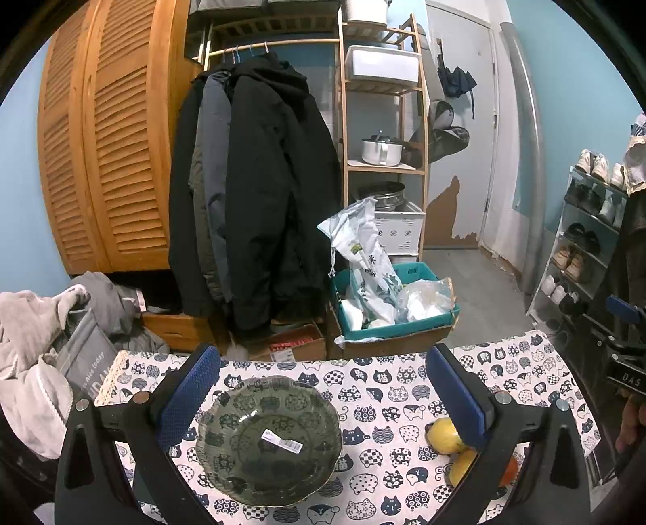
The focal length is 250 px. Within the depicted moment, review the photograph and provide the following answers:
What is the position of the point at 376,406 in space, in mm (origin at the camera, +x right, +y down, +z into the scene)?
(98, 238, 388)

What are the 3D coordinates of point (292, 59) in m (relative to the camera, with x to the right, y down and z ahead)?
(-0.123, -0.910, 0.766)

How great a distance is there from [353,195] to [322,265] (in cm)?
39.0

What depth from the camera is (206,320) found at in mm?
821

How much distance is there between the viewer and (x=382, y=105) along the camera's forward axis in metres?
0.880

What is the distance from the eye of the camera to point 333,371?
1.520ft

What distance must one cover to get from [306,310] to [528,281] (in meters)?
1.442

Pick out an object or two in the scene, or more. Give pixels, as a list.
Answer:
- empty glass bowl (269, 440)
- slatted wooden wardrobe (105, 161)

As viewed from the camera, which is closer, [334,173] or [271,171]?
[271,171]

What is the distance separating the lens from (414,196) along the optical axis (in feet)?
3.660

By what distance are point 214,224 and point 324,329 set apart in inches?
21.28

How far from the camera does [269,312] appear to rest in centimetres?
69.7

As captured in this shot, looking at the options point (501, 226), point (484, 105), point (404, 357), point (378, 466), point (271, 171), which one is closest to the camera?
point (378, 466)

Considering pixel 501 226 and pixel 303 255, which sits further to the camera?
pixel 501 226

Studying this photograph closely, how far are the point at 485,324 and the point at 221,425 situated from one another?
1252 mm

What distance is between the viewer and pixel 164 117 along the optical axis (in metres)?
0.470

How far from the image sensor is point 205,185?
523 millimetres

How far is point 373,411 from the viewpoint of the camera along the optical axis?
38.0 cm
